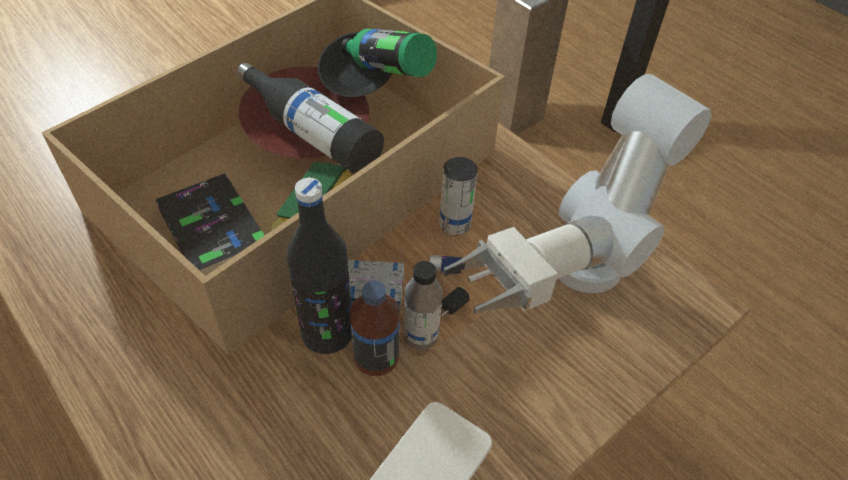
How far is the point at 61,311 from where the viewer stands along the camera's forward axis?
1028 mm

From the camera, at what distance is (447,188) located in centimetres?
107.1

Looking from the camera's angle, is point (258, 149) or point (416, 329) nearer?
point (416, 329)

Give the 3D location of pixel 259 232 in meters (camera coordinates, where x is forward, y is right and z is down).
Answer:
(1.101, -0.260, -0.012)

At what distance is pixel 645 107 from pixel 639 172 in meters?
0.085

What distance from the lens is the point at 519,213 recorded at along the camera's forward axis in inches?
46.73

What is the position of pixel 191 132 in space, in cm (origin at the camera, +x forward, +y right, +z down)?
(123.5, -41.3, -19.1)

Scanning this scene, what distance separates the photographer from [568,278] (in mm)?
1072

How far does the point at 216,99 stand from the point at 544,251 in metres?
0.686

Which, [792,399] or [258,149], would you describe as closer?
[258,149]

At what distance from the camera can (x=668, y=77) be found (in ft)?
9.286

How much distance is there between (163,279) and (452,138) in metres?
0.496

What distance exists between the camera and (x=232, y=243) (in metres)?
1.084

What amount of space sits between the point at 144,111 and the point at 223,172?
0.536 ft

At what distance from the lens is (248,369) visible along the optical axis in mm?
976

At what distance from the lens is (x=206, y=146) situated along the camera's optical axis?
1.264 metres

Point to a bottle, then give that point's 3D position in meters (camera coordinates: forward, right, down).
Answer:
(422,307), at (0.922, -0.002, 0.090)

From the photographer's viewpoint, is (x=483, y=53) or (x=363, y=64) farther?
(x=483, y=53)
